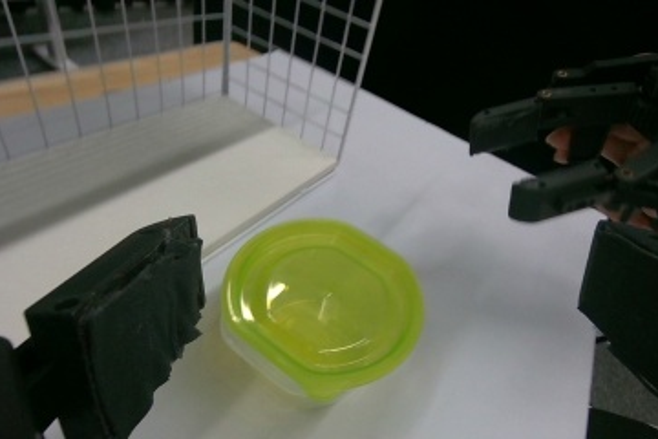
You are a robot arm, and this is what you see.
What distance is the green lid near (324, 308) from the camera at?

20.8 cm

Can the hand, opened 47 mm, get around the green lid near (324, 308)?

No

